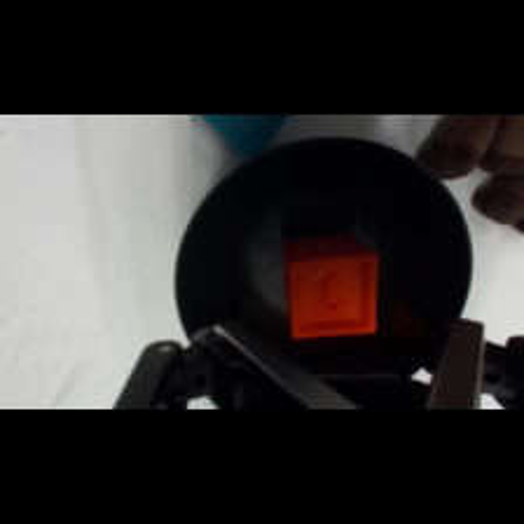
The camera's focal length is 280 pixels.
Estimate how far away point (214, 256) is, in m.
0.196
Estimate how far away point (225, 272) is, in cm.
21.3
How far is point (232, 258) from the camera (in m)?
0.215
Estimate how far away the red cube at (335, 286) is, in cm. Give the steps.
True size: about 5.8 cm
Endpoints: (286, 286), (377, 286)
Size in the image = 377 - 286 = 91 px
Distance from the camera = focal length * true size / size in the image = 280 * 5.8 / 91 = 17.8 cm
